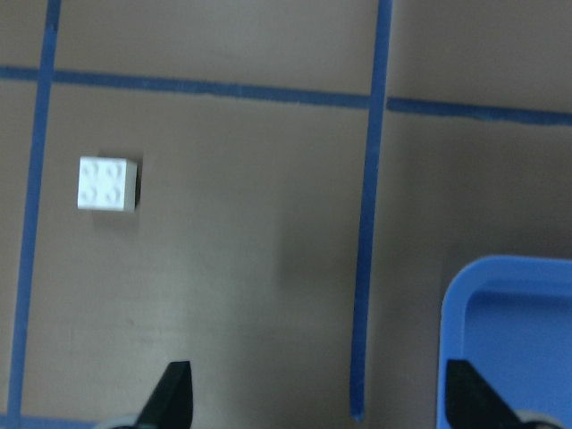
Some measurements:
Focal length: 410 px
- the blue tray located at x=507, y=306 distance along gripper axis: 4.7 in
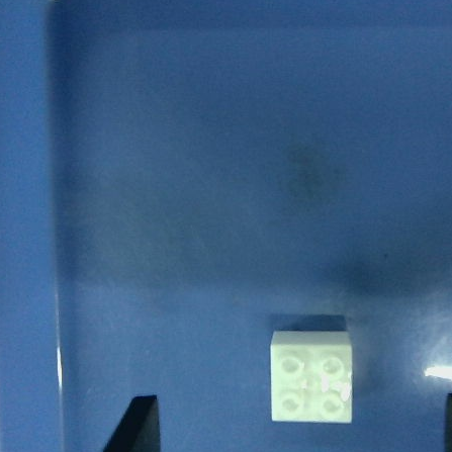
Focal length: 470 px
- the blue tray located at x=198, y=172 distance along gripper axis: 2.6 in
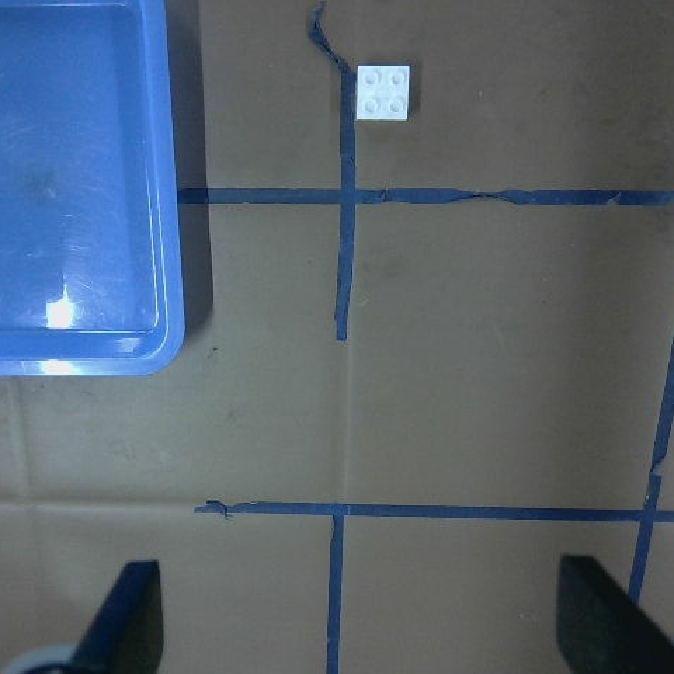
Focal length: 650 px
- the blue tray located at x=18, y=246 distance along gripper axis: 12.3 in
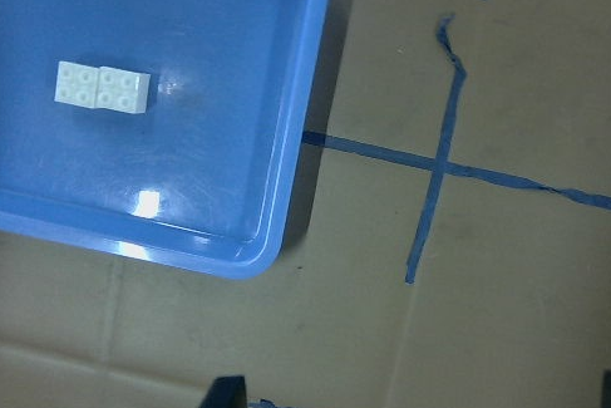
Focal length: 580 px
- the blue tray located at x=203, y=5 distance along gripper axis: 12.8 in
